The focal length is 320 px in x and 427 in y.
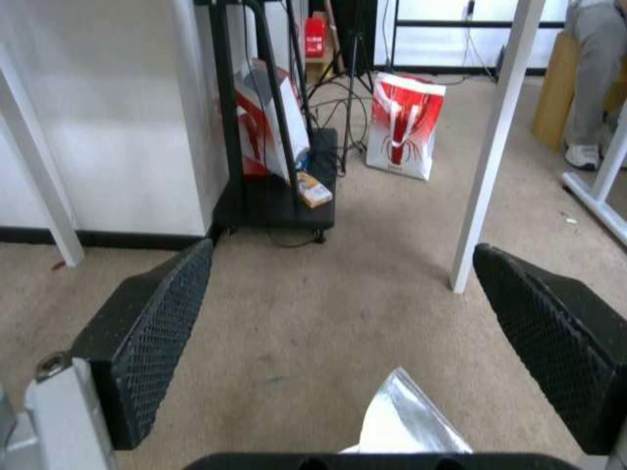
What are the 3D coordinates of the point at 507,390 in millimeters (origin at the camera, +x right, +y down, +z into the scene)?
(446, 268, 730)

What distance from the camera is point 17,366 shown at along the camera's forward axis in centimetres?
77.2

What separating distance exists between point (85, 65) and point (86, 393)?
101.5cm

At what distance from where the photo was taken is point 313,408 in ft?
2.315

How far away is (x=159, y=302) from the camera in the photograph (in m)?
0.081

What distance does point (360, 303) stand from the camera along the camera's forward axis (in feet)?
3.026

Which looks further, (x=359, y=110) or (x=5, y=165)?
(x=359, y=110)

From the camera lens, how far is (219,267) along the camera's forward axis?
1011 millimetres

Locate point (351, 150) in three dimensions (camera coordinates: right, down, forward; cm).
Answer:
(18.7, -32.9, 162.4)

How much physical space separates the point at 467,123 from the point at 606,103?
0.629 metres

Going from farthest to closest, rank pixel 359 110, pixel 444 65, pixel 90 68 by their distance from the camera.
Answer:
pixel 444 65, pixel 359 110, pixel 90 68

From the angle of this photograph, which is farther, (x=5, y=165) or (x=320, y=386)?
(x=5, y=165)

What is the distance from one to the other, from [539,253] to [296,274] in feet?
2.716

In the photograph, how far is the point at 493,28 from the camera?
93.90 inches

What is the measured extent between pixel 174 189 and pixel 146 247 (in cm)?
21.6

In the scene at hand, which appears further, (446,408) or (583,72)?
(583,72)

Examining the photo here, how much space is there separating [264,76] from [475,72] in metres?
2.341

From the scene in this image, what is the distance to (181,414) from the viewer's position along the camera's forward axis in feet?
2.280

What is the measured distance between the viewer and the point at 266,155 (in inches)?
45.89

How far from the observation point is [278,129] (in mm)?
1048

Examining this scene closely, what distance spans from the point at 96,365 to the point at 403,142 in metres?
1.401

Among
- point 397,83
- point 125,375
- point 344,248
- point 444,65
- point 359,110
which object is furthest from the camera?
point 444,65

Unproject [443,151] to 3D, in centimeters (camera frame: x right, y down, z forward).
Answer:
(66.2, -32.8, 163.5)
